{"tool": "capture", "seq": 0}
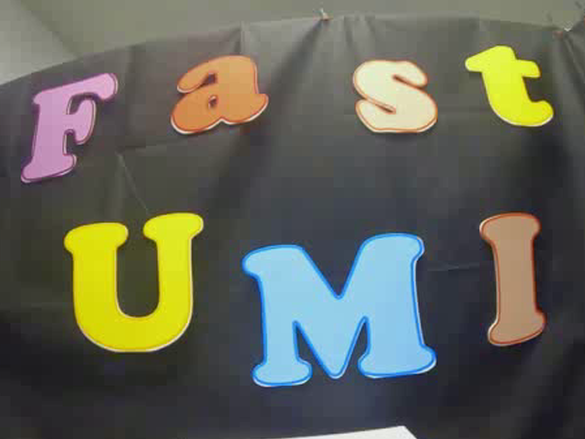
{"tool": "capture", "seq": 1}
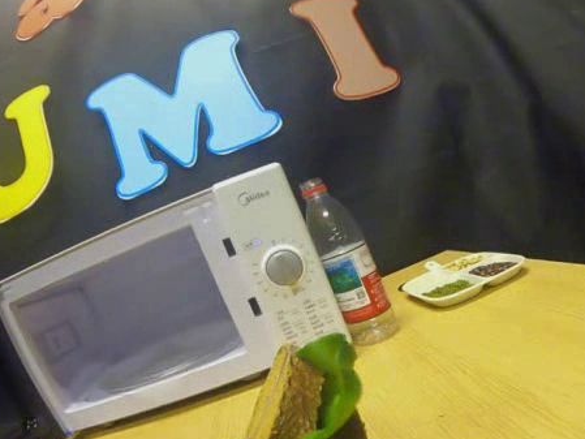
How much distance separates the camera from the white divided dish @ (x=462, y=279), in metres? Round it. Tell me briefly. 0.54 metres.
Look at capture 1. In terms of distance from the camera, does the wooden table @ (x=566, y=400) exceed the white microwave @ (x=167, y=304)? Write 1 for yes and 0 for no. 0
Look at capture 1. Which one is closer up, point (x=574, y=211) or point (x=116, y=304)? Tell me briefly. Point (x=116, y=304), by the look of it.
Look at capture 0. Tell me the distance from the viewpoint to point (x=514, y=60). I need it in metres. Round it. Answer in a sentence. That's 0.96 metres.
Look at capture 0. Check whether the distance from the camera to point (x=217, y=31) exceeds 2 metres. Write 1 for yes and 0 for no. 0
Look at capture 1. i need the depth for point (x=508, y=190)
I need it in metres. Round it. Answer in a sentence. Its depth is about 0.80 metres.
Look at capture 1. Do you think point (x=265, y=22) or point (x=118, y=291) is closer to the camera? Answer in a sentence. That's point (x=118, y=291).
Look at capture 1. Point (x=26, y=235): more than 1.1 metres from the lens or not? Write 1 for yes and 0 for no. 0
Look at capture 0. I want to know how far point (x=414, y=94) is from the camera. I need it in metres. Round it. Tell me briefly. Looks like 0.93 metres.
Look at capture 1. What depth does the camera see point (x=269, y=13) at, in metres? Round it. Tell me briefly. 0.83 metres from the camera.
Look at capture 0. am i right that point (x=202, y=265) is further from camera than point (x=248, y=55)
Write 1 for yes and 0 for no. 0
